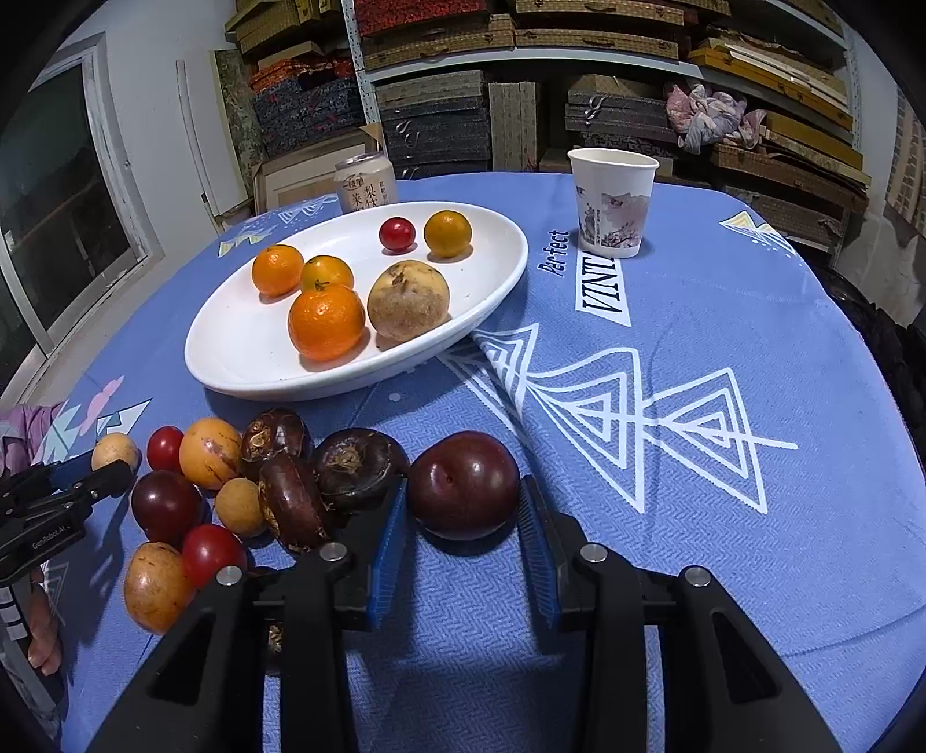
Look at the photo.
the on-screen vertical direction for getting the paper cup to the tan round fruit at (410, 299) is down
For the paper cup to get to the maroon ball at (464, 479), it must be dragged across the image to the left.
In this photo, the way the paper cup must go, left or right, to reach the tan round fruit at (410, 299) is left.
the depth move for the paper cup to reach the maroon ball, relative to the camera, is closer
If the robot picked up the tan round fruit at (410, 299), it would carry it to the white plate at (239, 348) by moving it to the left in the frame.
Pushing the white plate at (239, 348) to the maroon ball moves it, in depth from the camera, closer
